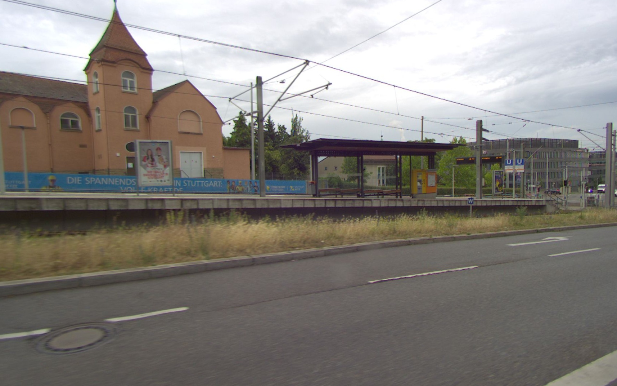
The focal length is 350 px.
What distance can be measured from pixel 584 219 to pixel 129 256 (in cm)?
2092

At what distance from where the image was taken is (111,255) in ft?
21.8

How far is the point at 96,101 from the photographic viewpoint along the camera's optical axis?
122ft

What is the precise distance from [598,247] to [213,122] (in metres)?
41.8

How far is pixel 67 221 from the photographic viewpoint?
39.3ft

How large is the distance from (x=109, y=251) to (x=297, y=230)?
4375 millimetres

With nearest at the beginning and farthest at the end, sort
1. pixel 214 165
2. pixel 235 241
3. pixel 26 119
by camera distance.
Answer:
pixel 235 241, pixel 26 119, pixel 214 165

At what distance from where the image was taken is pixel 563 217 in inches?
716

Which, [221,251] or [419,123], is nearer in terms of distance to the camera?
[221,251]

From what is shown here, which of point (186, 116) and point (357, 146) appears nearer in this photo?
point (357, 146)

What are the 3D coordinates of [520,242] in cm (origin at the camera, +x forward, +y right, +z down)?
(1065, 640, 142)

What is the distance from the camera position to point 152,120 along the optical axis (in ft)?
128

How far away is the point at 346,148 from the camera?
2046 centimetres

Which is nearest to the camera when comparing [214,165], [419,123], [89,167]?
[89,167]

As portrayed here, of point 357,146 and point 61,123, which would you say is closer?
point 357,146

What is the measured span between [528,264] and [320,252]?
14.9 feet

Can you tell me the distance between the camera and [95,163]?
38518 mm

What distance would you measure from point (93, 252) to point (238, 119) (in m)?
60.8

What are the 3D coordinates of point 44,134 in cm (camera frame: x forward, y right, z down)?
(3589, -2650, -563)

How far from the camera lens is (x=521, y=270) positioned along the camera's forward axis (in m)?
6.88

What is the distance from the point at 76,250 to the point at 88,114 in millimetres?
39172

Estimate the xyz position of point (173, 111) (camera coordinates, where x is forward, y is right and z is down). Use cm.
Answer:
(4100, -1550, -898)

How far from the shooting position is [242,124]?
64876mm
